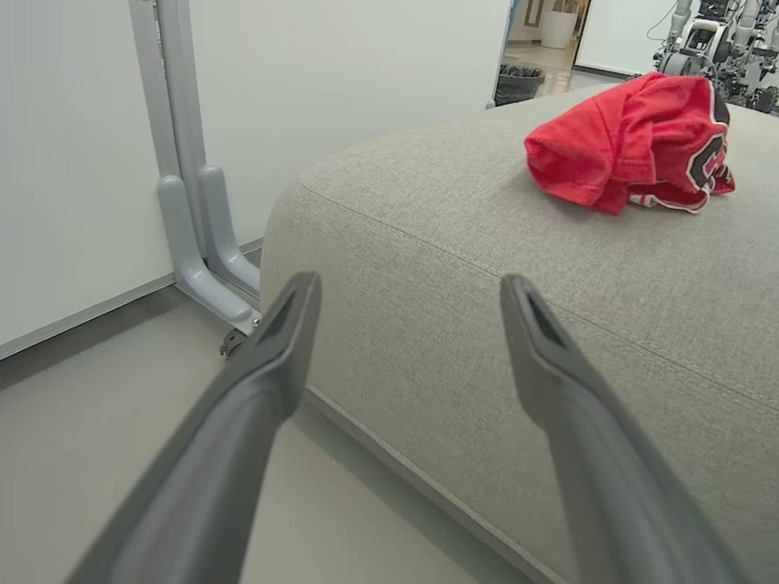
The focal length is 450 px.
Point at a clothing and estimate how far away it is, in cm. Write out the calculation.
Pixel: (635, 148)
Endpoints: (525, 145), (725, 141)
Size in the image = sqrt((725 - 525)^2 + (145 - 141)^2) = 200 px
Physical size ≈ 15.3 cm
Distance = focal length * physical size / size in the image = 450 * 15.3 / 200 = 34.4 cm
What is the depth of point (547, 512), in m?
0.328
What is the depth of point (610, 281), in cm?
31.0
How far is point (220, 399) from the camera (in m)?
0.070
